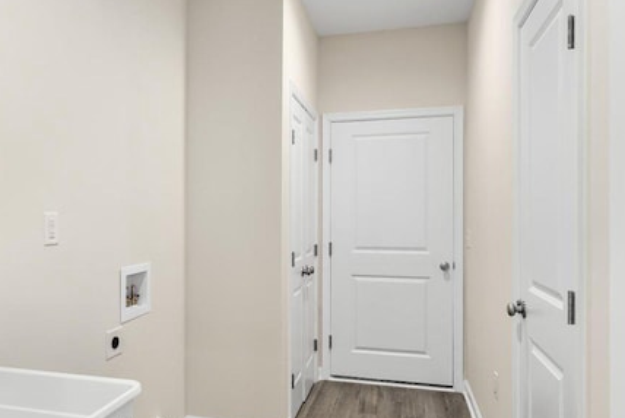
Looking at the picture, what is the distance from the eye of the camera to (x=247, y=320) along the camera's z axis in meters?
2.93

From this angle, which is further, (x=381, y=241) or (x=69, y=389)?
(x=381, y=241)

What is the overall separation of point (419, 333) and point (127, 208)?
8.53 feet

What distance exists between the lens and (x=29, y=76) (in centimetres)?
169

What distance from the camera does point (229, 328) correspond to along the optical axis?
2.95 m

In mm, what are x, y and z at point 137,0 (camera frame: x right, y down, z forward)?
(-864, -1025, 2450)

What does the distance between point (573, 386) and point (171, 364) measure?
2044mm

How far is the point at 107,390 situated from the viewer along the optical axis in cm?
135

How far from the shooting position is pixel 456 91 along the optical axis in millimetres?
4040

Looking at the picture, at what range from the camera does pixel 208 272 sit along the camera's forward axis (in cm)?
297

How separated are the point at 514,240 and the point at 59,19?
1988 mm

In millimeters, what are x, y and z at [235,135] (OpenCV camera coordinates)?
(-457, -432, 2962)

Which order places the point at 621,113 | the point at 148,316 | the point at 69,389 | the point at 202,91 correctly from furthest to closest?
the point at 202,91 → the point at 148,316 → the point at 69,389 → the point at 621,113

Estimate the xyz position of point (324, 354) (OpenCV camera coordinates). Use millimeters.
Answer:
(90, 1192, 4161)

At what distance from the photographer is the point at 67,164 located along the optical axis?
1889mm

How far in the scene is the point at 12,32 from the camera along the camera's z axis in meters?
1.61

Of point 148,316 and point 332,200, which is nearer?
point 148,316

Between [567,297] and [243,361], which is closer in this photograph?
[567,297]

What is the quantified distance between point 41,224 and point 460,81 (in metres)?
3.27

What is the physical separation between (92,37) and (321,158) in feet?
7.71

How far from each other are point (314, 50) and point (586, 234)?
302 centimetres

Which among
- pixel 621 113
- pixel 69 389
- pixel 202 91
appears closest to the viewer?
pixel 621 113

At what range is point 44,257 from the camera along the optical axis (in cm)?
176
